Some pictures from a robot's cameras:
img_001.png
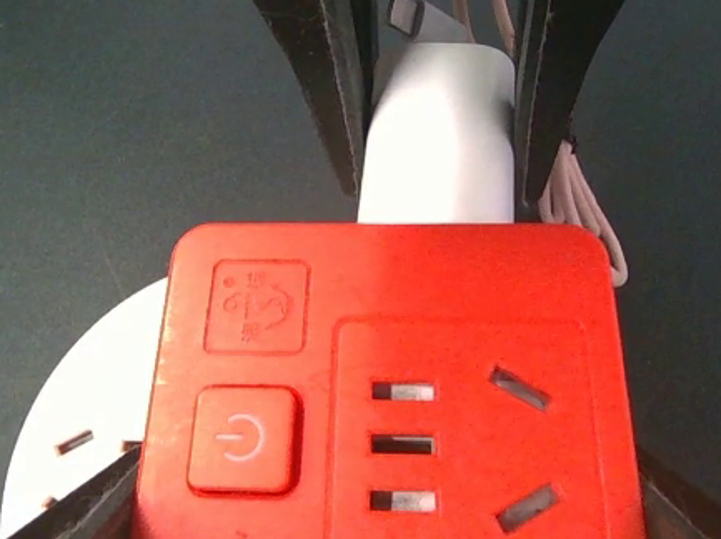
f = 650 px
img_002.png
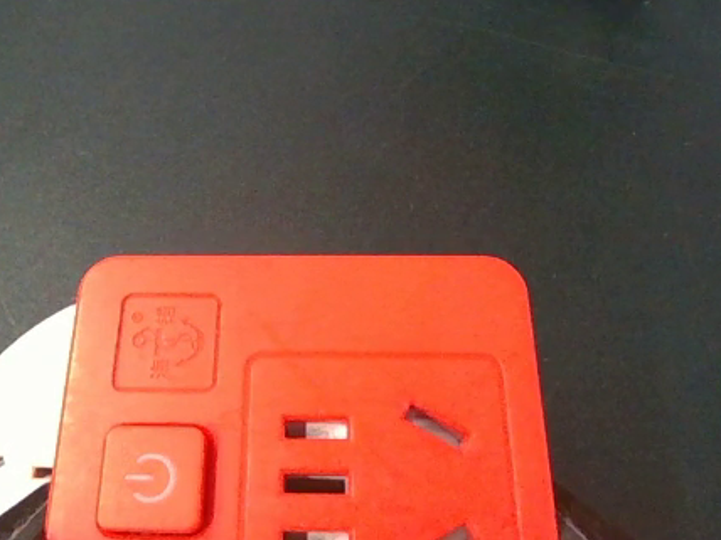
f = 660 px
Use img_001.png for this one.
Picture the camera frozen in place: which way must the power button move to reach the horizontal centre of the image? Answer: right
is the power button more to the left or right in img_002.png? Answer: left
